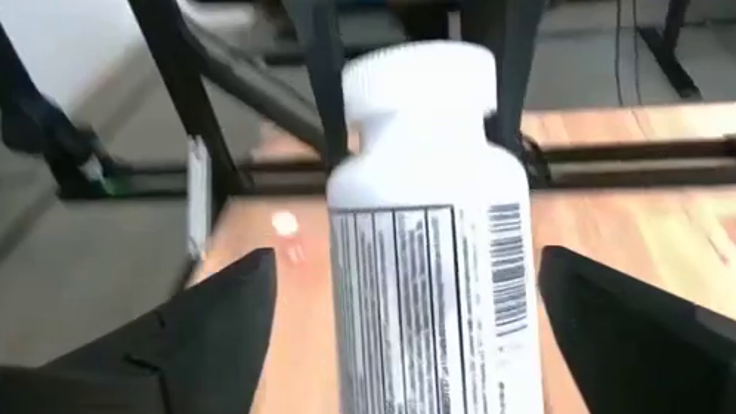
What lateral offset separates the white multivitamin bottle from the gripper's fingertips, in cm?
0.3 to the right
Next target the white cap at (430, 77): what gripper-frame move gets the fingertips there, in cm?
0.5 to the right, 3.7 up, 3.1 forward
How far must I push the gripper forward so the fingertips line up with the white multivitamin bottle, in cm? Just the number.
1.2
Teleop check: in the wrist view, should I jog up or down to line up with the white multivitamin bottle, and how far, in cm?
1.2 up
